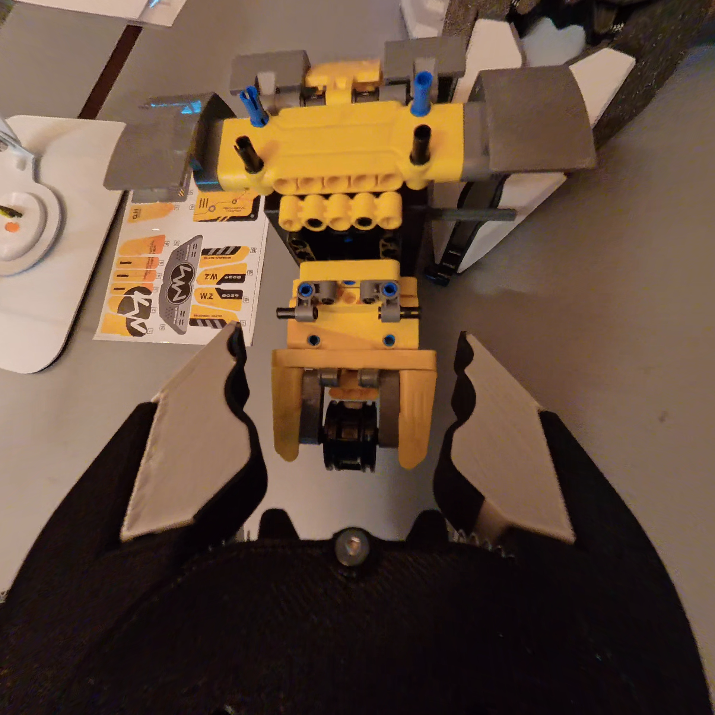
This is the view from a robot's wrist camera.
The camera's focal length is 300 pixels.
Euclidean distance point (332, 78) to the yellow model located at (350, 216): 4.4 centimetres.
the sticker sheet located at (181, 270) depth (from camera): 23.1 centimetres.
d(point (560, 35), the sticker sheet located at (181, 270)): 25.7 centimetres.
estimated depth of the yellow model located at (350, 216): 9.4 centimetres.
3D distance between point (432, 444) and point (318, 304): 11.3 centimetres.
